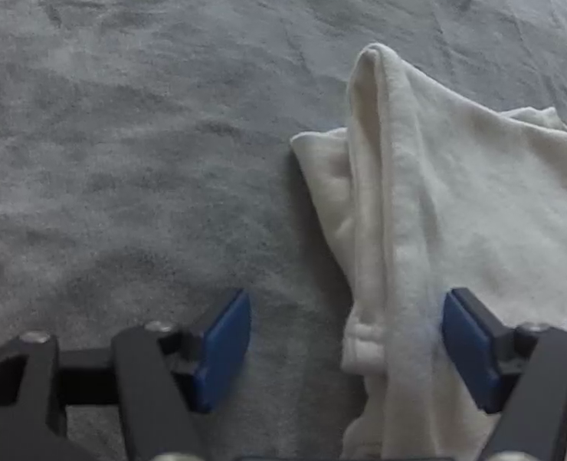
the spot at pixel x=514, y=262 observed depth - 18.9 centimeters.
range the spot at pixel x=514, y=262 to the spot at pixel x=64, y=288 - 14.7 centimeters.
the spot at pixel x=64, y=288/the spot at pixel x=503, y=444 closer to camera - The spot at pixel x=503, y=444.
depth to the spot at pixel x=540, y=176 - 22.6 centimeters.
